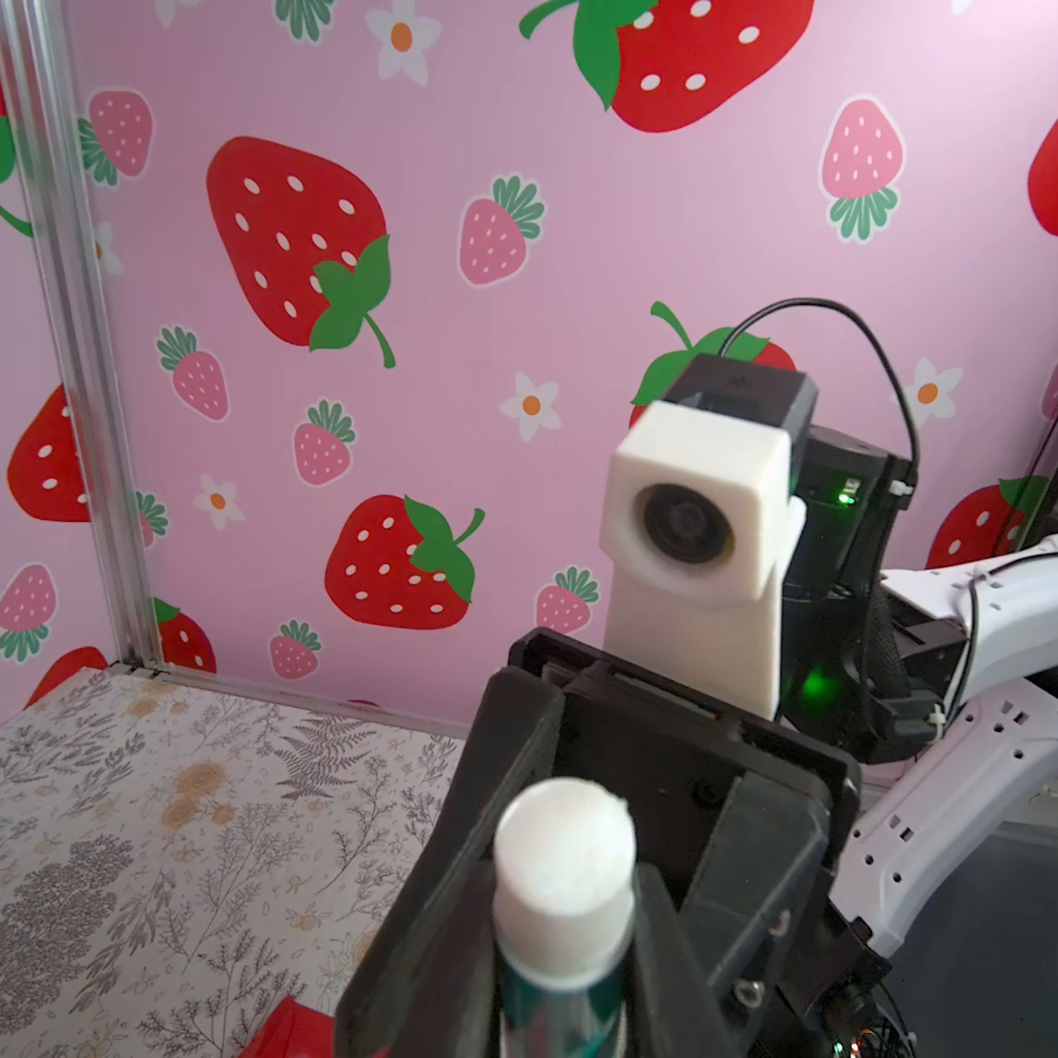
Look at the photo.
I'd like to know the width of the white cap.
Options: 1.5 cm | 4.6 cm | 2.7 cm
1.5 cm

